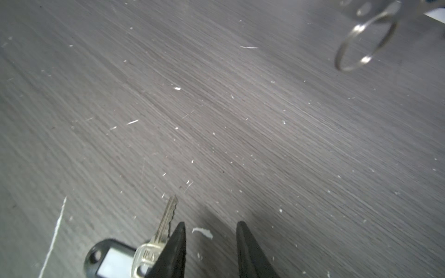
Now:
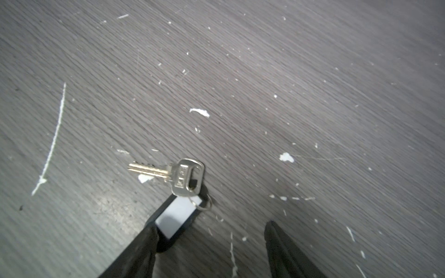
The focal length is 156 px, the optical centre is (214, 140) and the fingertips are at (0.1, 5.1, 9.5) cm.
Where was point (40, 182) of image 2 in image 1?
out of view
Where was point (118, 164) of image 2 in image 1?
out of view
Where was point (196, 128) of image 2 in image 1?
[198, 254]
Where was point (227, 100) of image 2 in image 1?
[231, 216]
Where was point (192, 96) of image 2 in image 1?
[196, 212]
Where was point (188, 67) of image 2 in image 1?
[192, 177]
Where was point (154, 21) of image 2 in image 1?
[162, 126]
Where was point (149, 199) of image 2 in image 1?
out of view
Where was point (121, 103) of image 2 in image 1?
[121, 222]
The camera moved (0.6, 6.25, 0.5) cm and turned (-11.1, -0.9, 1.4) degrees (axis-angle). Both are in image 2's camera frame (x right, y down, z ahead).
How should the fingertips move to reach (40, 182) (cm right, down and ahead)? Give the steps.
In image 1: out of view, so can't triangulate
Depth ≈ 10.4 cm
Right of the camera ≈ -11.6 cm
Down from the camera ≈ 2.6 cm
Offset = (right, down, depth) - fingertips = (-11.6, 2.6, 10.4) - (0.1, 5.1, 9.5) = (-11.7, -2.5, 0.9) cm
Between the fingers? no
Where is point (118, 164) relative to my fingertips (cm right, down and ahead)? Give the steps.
In image 1: out of view, so can't triangulate
Depth ≈ 11.0 cm
Right of the camera = (x - centre x) × depth / focal length = (118 - 214) × 11.0 / 156 = -6.8 cm
Down from the camera = (y - centre y) × depth / focal length = (164 - 140) × 11.0 / 156 = 1.7 cm
Offset = (right, down, depth) - fingertips = (-6.8, 1.7, 11.0) - (0.1, 5.1, 9.5) = (-6.9, -3.4, 1.5) cm
Between the fingers? no
